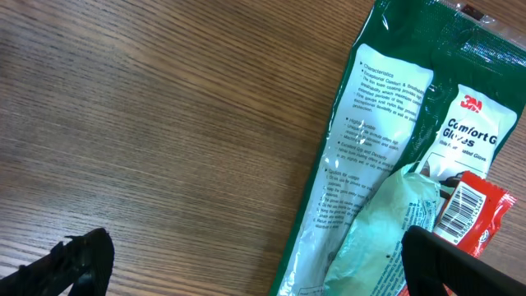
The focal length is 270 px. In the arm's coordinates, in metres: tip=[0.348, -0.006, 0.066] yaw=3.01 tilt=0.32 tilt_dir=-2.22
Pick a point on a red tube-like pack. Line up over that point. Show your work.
Red tube-like pack: at (477, 205)
Spot straight below the gripper: (242, 179)
Offset right in the image ≈ 0.125 m
Offset up in the image ≈ -0.005 m
Image right, in the arm's axes = (cos(yaw), sin(yaw)) = (cos(3.01), sin(3.01)) = (-0.991, 0.131)
Image up, in the arm's axes = (-sin(yaw), cos(yaw)) = (-0.131, -0.991)
Move = offset right × image right + offset up × image up = 0.125 × (-0.991, 0.131) + (-0.005) × (-0.131, -0.991) = (-0.123, 0.021) m
New position = tip + move = (0.348, -0.006) + (-0.123, 0.021) = (0.225, 0.015) m
Length of the move = √((-0.123)² + 0.021²) = 0.125 m
Already lined up (within 0.02 m)? 0.125 ≥ 0.02, so no
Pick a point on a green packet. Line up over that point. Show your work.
Green packet: at (428, 107)
Spot straight below the gripper: (242, 179)
Offset right in the image ≈ 0.117 m
Offset up in the image ≈ 0.048 m
Image right, in the arm's axes = (cos(yaw), sin(yaw)) = (cos(3.01), sin(3.01)) = (-0.991, 0.131)
Image up, in the arm's axes = (-sin(yaw), cos(yaw)) = (-0.131, -0.991)
Move = offset right × image right + offset up × image up = 0.117 × (-0.991, 0.131) + 0.048 × (-0.131, -0.991) = (-0.122, -0.032) m
New position = tip + move = (0.348, -0.006) + (-0.122, -0.032) = (0.226, -0.038) m
Length of the move = √((-0.122)² + (-0.032)²) = 0.126 m
Already lined up (within 0.02 m)? 0.126 ≥ 0.02, so no
